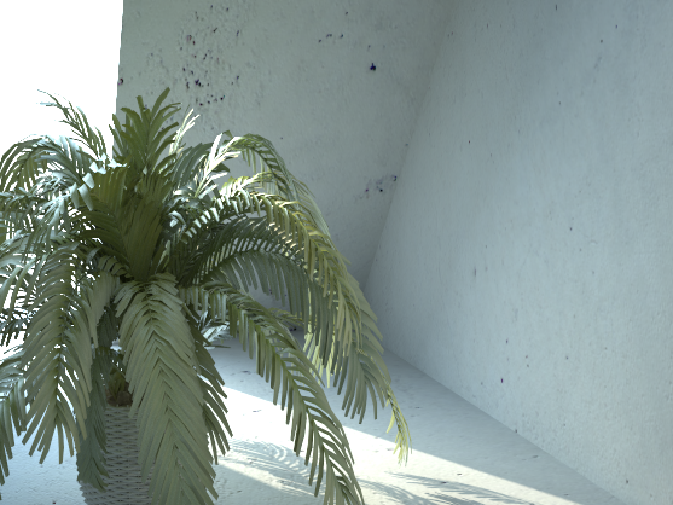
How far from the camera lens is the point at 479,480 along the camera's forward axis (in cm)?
249

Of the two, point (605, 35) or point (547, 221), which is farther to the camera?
point (547, 221)

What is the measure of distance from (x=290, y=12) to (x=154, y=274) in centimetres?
107

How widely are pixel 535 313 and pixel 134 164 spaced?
1130 millimetres

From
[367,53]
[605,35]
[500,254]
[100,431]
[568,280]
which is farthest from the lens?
[367,53]

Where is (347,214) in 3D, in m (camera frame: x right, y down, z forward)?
(0.04, -0.13, 3.55)

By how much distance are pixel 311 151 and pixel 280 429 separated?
0.91 meters

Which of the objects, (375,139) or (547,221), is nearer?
(547,221)

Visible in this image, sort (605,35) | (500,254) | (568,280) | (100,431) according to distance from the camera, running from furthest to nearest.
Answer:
(500,254), (568,280), (605,35), (100,431)

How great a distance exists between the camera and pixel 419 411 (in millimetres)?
2989

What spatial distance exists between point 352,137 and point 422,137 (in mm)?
215

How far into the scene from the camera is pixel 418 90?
3232mm

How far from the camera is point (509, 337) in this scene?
2827 millimetres

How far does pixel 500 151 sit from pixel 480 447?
76 cm

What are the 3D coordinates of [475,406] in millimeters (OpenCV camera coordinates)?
(388, 430, 3037)

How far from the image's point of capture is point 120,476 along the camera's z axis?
2116 mm

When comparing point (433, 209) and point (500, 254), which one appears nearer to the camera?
point (500, 254)

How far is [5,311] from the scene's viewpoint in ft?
6.63

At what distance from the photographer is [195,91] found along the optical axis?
9.89ft

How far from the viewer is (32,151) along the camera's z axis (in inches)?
89.3

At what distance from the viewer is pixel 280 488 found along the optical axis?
2.42 metres

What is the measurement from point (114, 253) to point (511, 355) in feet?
3.89

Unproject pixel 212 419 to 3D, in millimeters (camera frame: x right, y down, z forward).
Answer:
(-229, 306, 1971)
